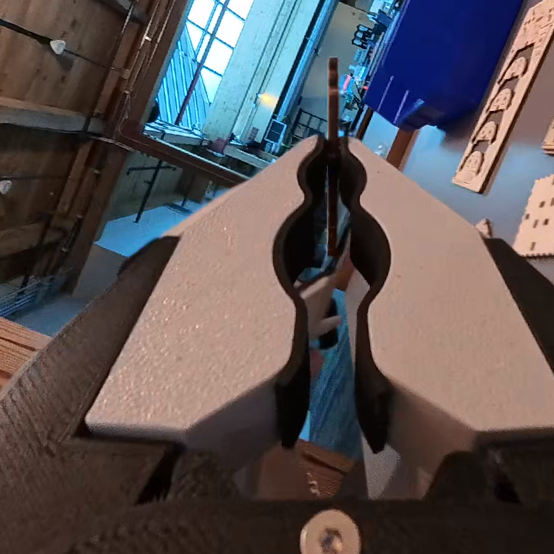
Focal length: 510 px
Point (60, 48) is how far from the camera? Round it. 421 centimetres
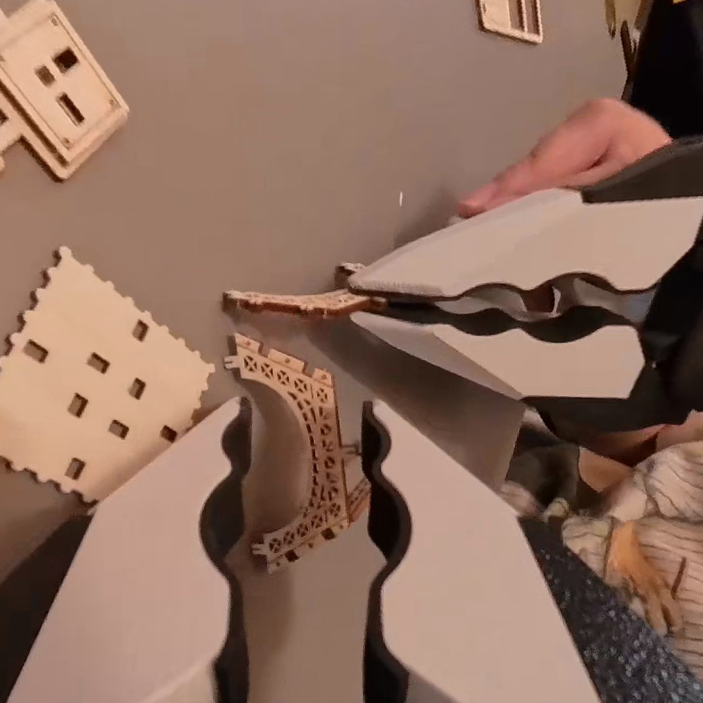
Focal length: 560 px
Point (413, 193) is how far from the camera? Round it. 25 centimetres
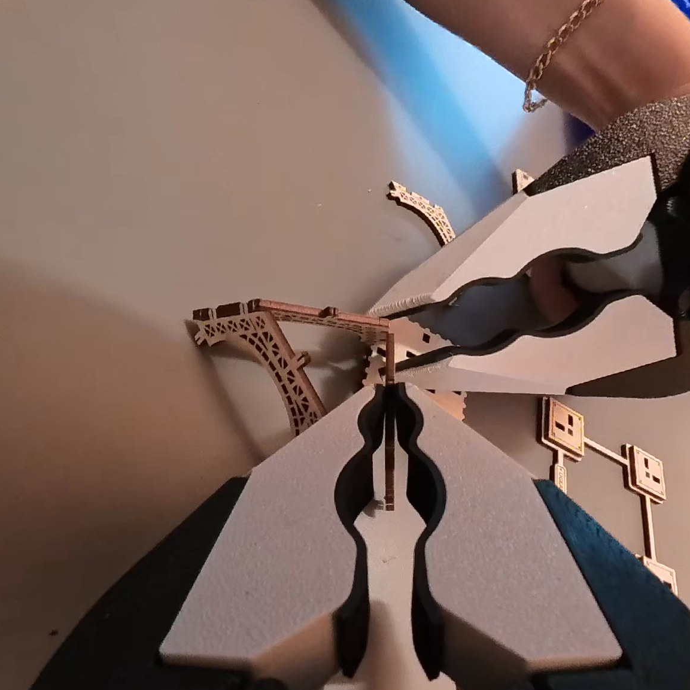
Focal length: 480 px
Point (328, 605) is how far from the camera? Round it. 6 centimetres
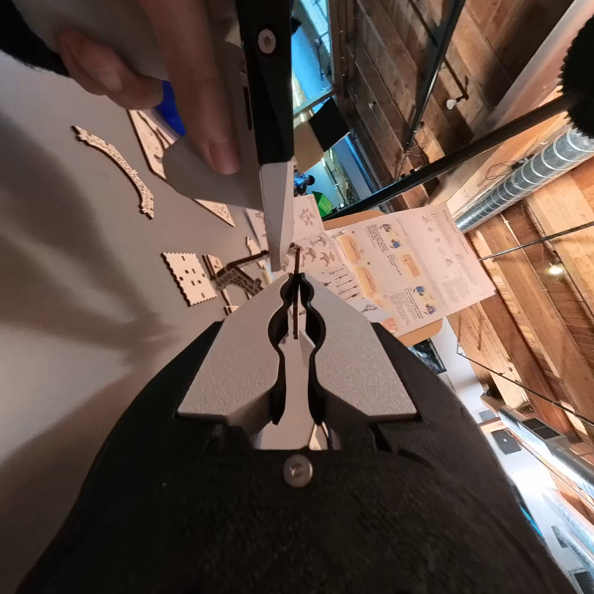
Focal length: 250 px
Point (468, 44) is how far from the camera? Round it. 292 centimetres
